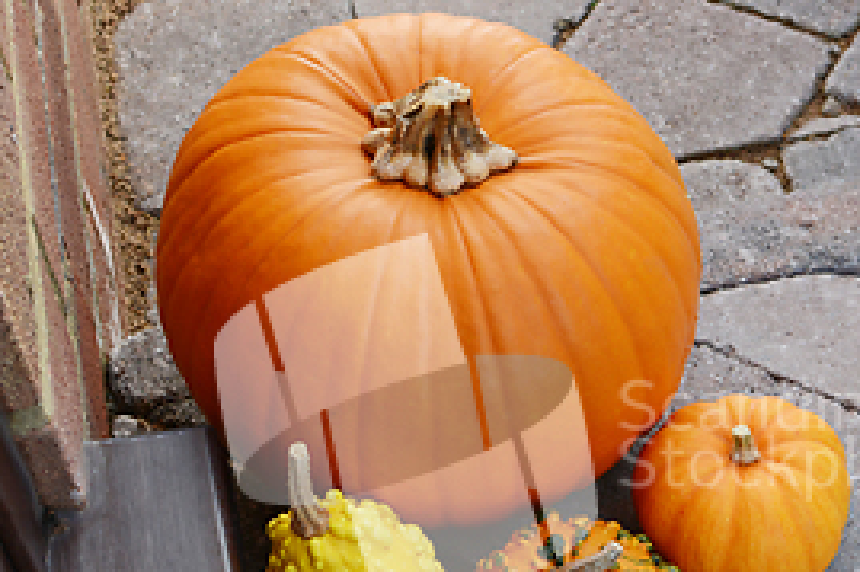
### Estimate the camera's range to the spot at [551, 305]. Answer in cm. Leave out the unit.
95.3

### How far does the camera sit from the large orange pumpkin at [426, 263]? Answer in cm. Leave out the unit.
93.4

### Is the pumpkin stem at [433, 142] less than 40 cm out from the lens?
Nope.

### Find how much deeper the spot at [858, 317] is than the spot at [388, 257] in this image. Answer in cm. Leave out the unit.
26.8

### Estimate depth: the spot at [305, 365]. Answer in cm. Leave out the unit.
94.7

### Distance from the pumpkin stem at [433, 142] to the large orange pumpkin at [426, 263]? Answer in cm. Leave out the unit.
6.8

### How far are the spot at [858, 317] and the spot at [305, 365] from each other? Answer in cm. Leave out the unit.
43.0

